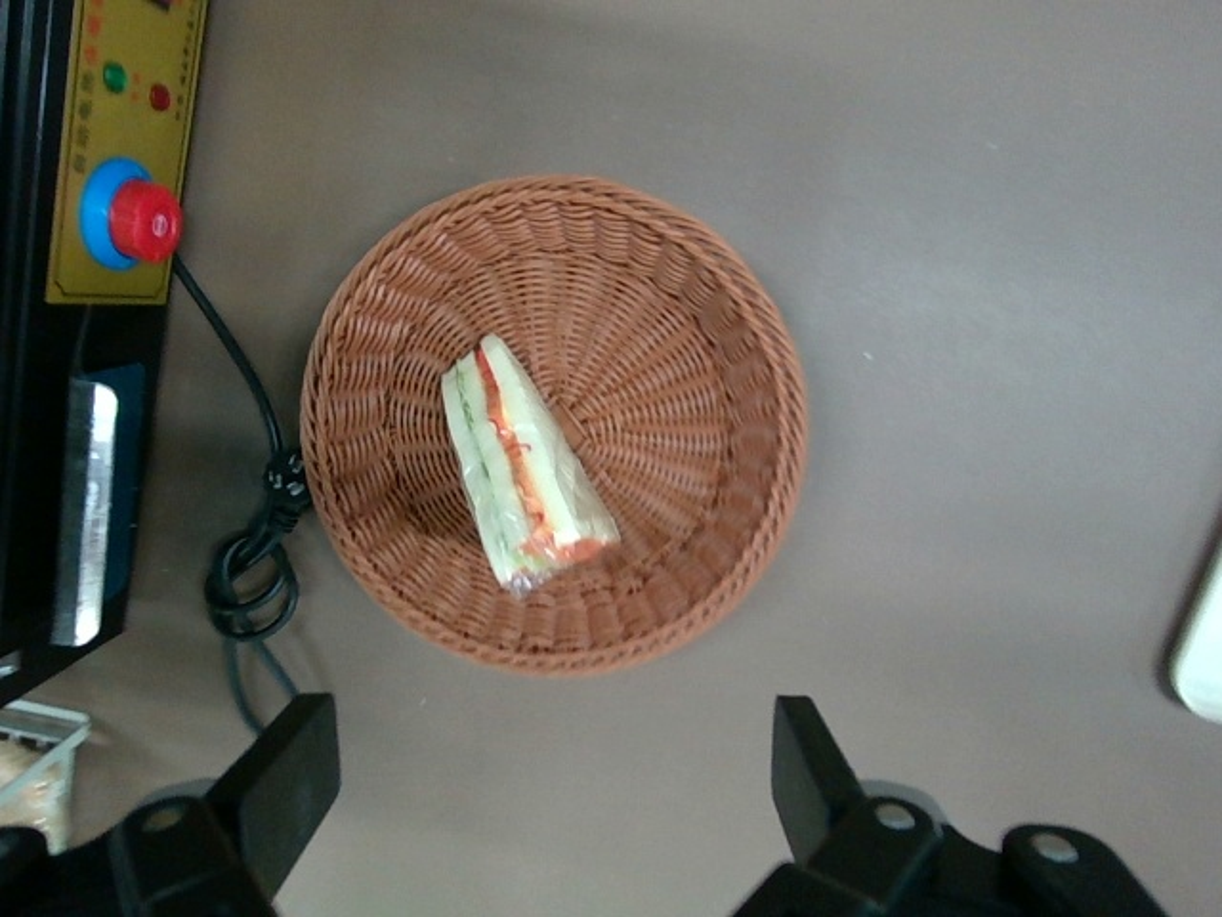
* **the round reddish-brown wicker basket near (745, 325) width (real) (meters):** 0.29
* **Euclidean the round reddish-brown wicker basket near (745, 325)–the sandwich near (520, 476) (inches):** 6
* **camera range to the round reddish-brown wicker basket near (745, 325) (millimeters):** 415
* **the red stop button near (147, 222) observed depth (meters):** 0.38
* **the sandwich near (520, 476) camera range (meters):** 0.38
